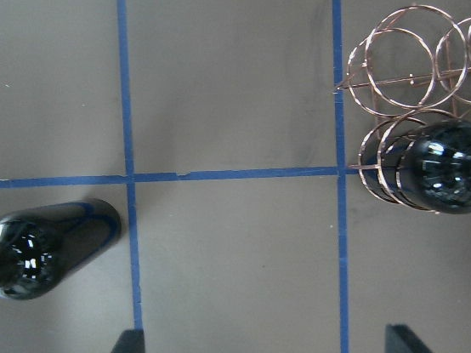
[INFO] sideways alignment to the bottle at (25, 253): Left: 0.169 metres
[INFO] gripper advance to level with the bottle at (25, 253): 0.137 metres
